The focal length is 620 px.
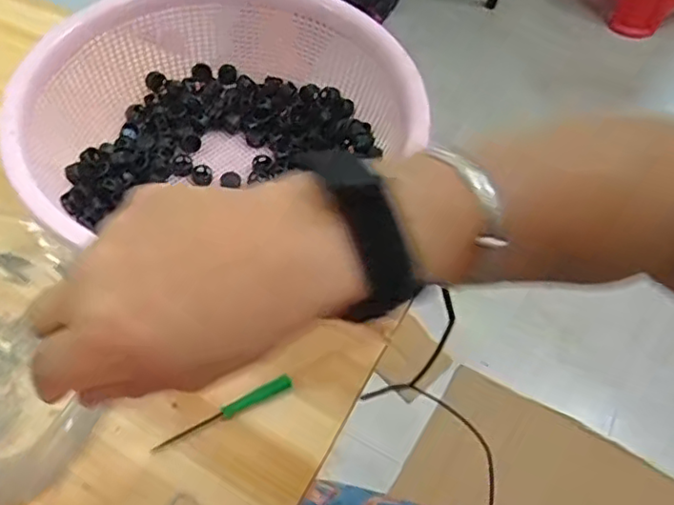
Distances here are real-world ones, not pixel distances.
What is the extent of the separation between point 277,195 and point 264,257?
2.9cm

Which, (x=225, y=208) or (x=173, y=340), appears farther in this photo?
(x=225, y=208)

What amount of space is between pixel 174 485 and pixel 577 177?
28.0 centimetres

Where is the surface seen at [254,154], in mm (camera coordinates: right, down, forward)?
(-71, -81, 513)

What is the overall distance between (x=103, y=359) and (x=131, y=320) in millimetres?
19

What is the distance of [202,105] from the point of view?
0.526m

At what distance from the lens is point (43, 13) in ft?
1.992

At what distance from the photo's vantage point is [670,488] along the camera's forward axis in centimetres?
118.2

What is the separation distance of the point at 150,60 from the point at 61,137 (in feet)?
0.356

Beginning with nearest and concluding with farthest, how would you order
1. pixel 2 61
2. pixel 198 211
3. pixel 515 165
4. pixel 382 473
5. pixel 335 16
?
pixel 198 211, pixel 515 165, pixel 335 16, pixel 2 61, pixel 382 473

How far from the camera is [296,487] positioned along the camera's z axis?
378 millimetres

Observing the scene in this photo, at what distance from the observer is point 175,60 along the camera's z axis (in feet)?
1.749

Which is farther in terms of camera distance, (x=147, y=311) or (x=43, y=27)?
(x=43, y=27)

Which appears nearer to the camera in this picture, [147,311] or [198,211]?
[147,311]

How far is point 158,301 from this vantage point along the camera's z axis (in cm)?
19.7

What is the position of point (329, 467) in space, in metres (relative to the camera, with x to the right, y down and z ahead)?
(-0.018, 0.404, 1.168)

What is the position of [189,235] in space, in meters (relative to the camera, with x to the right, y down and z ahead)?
(-0.053, -0.006, 0.215)

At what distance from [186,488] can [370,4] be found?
188.8 centimetres

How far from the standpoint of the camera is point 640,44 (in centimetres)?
218.4

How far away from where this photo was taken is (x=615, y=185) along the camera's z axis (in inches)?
10.51

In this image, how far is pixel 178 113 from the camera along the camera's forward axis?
514 millimetres

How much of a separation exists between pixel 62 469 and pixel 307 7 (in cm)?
37.6

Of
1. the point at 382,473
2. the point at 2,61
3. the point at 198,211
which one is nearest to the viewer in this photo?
the point at 198,211
